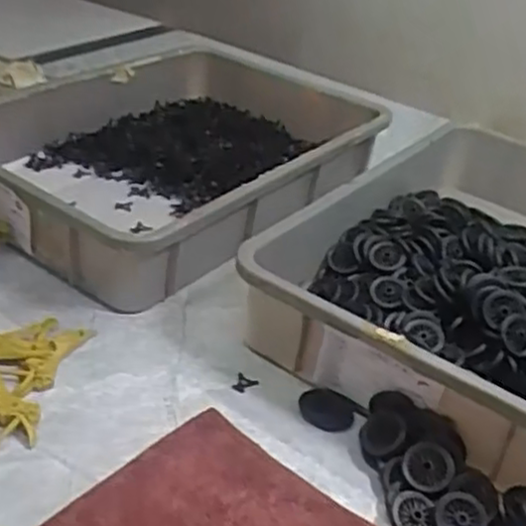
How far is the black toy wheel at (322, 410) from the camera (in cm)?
64.5
